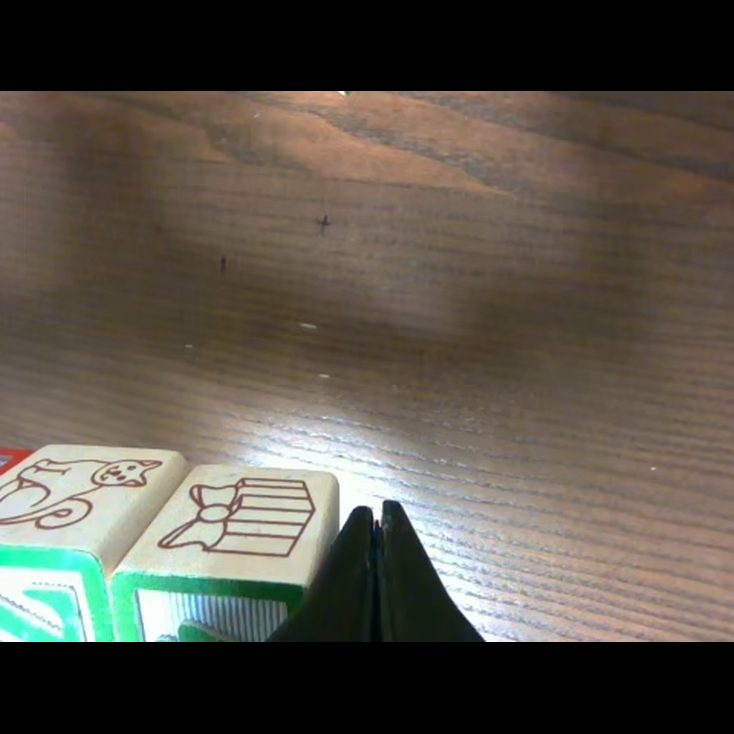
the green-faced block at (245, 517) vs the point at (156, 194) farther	the point at (156, 194)
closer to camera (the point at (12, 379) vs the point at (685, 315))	the point at (685, 315)
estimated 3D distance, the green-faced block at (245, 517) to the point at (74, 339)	0.13m
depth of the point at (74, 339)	0.18m
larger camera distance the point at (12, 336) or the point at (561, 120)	the point at (12, 336)
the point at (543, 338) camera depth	0.16m
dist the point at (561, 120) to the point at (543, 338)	0.07m
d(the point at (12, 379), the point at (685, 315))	0.23m
